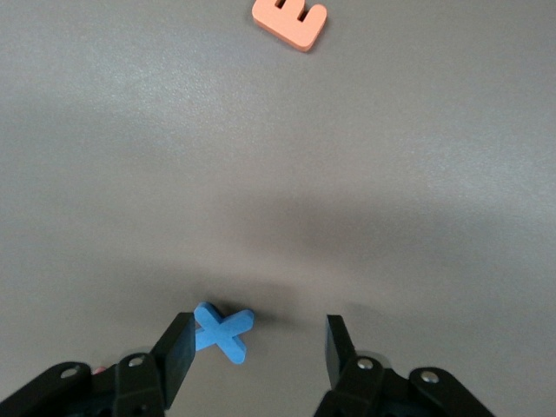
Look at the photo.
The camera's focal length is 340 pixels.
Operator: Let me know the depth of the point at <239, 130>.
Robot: In camera coordinates, the point at <239, 130> has a depth of 16.9 cm.
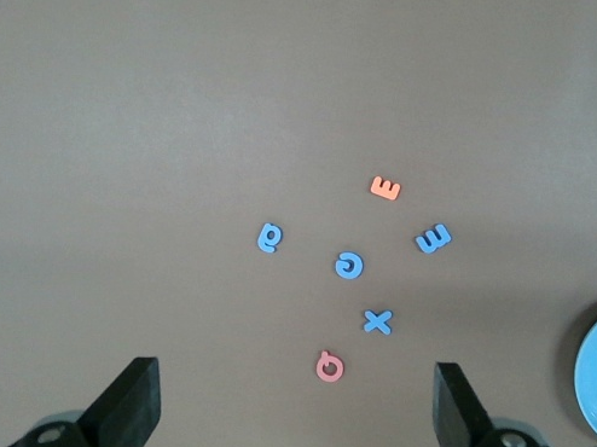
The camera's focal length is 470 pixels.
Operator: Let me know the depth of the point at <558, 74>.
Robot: In camera coordinates, the point at <558, 74> has a depth of 52.6 cm.
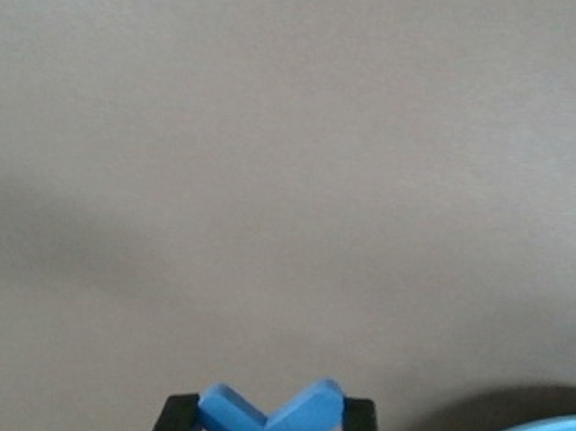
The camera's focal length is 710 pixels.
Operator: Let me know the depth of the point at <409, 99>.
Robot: In camera coordinates, the point at <409, 99> has a depth of 27.1 cm.
